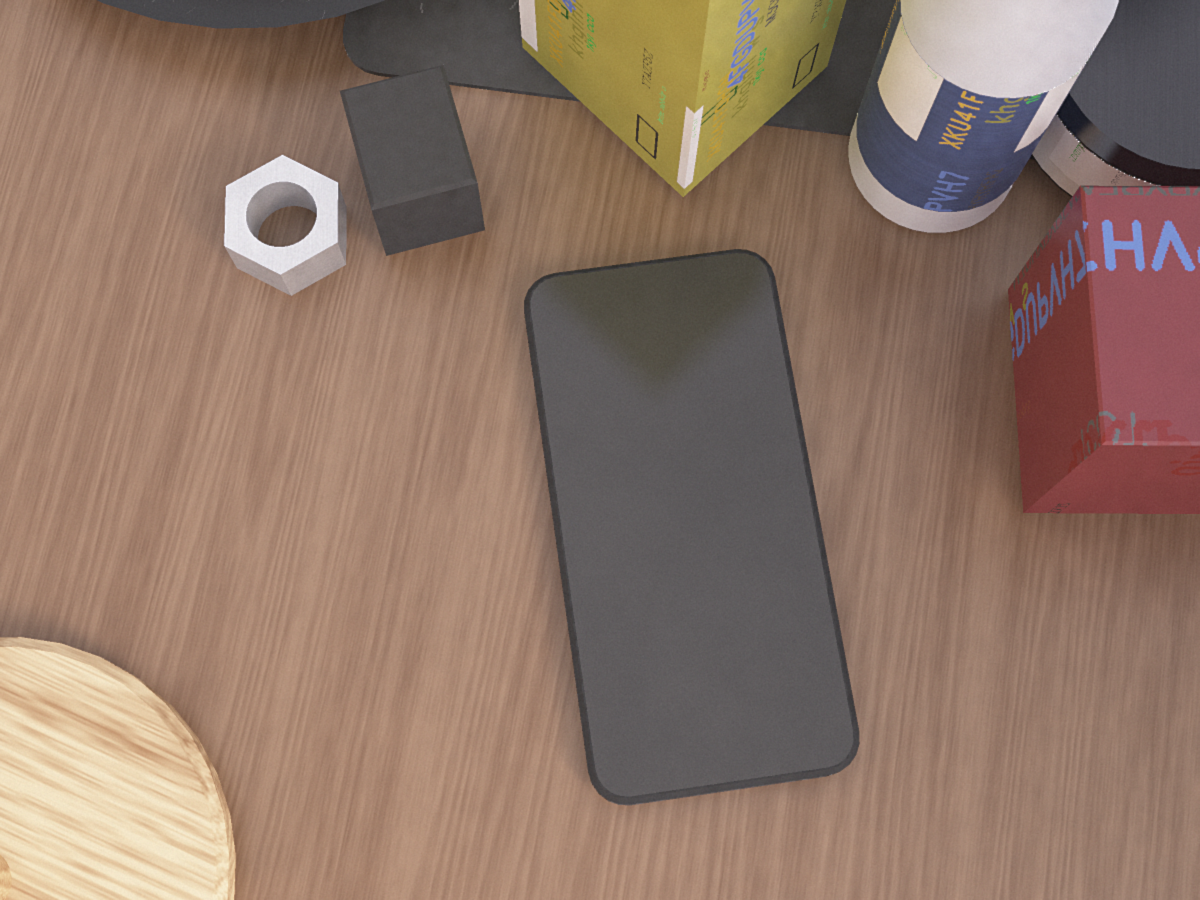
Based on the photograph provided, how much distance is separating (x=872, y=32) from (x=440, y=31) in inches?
5.22

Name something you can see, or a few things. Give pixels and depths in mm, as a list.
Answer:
- nut (272, 196): 462 mm
- phone (687, 529): 437 mm

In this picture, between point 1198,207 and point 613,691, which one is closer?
point 1198,207

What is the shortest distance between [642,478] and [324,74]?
0.529 ft

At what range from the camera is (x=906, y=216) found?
46.2cm

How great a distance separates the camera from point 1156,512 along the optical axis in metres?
0.445

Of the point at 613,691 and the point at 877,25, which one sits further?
the point at 877,25

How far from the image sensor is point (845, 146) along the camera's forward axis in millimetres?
478

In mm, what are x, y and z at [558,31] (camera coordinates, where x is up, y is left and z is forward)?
(119, 12, 451)

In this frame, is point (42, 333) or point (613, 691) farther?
point (42, 333)

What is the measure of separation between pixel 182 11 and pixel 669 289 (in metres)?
0.166

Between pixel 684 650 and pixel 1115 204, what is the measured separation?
16.0 centimetres

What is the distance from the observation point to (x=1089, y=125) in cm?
44.0

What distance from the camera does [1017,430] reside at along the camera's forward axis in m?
0.454

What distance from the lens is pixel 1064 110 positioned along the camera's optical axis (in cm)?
44.3

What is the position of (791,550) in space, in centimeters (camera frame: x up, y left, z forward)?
(-2.8, -5.3, 43.6)

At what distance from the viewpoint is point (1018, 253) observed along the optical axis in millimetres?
469

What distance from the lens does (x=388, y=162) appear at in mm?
437
